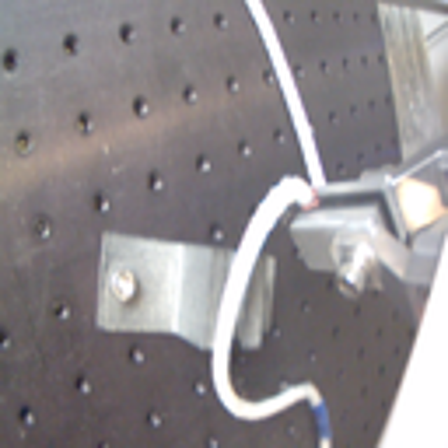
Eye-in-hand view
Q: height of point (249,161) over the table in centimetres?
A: It's 0.0 centimetres up.
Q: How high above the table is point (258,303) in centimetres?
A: Its height is 2.7 centimetres.
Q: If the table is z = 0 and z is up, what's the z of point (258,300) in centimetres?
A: Its height is 2.7 centimetres.
